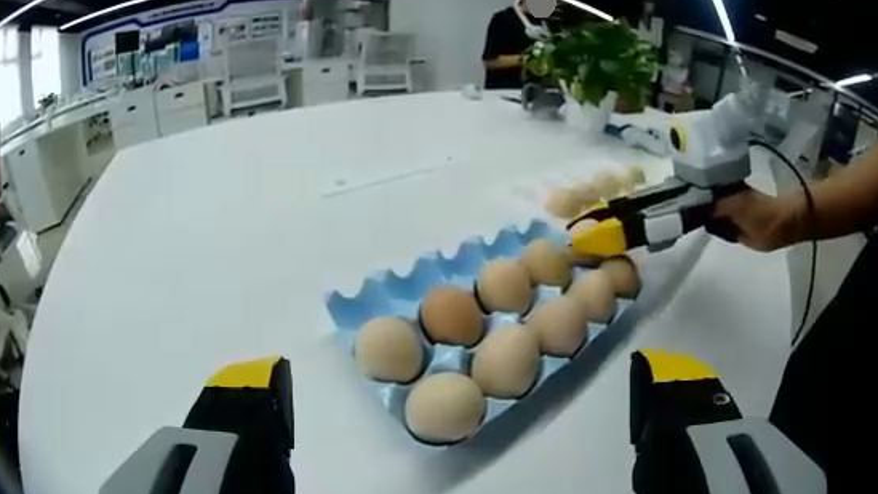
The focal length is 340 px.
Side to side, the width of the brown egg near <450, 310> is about 4cm.
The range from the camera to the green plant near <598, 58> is 75cm.
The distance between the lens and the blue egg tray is 26cm.
